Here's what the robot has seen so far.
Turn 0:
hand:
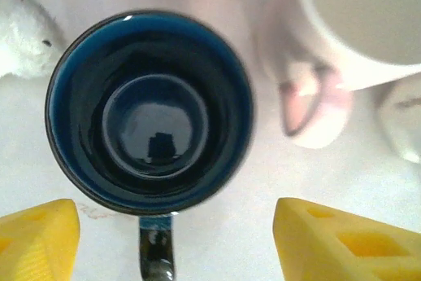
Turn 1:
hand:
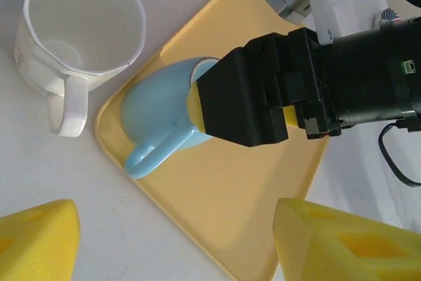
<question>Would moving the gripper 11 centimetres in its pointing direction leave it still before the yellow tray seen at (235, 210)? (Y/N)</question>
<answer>Y</answer>
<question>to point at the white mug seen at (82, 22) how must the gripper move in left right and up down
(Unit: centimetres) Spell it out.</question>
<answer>left: eight centimetres / up: one centimetre</answer>
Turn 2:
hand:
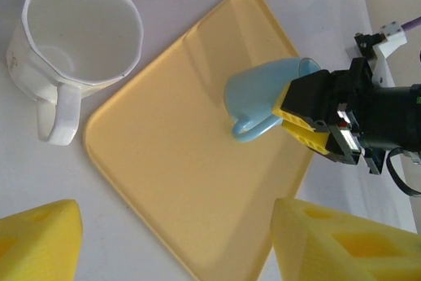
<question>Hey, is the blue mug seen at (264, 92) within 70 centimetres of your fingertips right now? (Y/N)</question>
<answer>Y</answer>
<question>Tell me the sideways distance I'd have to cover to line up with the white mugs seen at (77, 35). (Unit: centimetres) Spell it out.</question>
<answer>left: nine centimetres</answer>
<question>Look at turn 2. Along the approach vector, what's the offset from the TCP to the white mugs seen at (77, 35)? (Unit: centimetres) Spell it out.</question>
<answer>twenty-one centimetres</answer>
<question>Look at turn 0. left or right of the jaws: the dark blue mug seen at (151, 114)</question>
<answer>left</answer>
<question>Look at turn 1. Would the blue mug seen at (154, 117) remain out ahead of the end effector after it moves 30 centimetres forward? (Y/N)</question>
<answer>N</answer>
